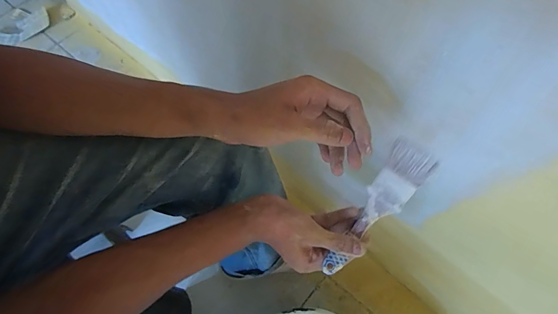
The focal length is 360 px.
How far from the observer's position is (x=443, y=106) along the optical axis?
0.365 meters

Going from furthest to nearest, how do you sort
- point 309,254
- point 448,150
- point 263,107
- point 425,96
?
point 309,254 → point 448,150 → point 425,96 → point 263,107

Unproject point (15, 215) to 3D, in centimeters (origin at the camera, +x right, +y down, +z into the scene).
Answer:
(-27.0, 6.0, 36.5)

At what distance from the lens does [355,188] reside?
0.663m

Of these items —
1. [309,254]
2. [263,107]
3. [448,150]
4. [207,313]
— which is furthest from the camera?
[207,313]

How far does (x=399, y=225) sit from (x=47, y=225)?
53.2cm

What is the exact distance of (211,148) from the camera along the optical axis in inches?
15.61

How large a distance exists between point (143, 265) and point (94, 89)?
18.7 cm

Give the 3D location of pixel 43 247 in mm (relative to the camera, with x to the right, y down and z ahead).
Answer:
(-250, 96, 380)

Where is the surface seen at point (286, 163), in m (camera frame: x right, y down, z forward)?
(0.016, 0.014, 0.757)

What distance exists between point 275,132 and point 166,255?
0.187m

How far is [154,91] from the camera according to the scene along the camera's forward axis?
1.146 ft

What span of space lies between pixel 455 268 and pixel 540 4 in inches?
19.04

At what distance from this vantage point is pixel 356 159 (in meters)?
0.355

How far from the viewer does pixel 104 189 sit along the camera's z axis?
1.279 feet

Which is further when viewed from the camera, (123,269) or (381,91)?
(381,91)

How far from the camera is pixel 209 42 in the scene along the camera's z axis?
2.264 feet

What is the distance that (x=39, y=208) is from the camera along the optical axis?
37.1 centimetres

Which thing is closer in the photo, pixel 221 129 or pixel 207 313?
pixel 221 129

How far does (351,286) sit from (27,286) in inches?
27.06

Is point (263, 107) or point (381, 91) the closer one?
point (263, 107)

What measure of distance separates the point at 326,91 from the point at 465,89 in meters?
0.128

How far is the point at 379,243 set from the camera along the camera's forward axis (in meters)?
0.798
